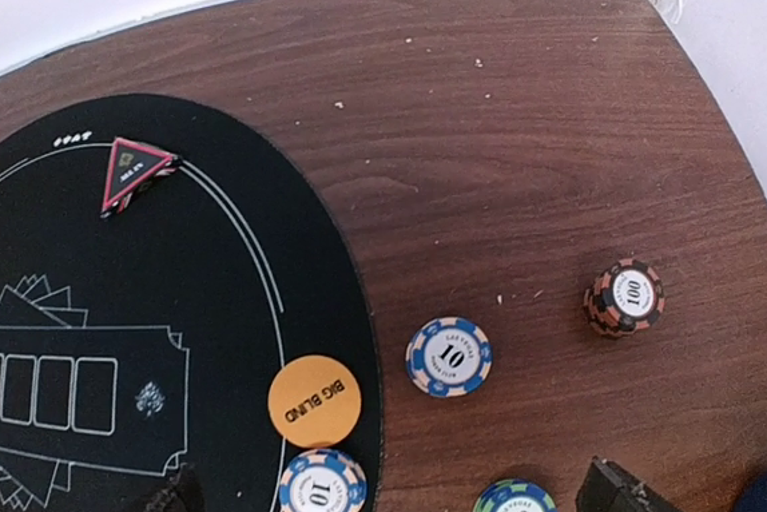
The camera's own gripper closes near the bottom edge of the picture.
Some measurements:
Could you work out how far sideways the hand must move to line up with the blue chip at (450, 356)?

2.8 centimeters right

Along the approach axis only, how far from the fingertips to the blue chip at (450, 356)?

11.9 centimeters

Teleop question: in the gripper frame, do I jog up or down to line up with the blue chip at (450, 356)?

down

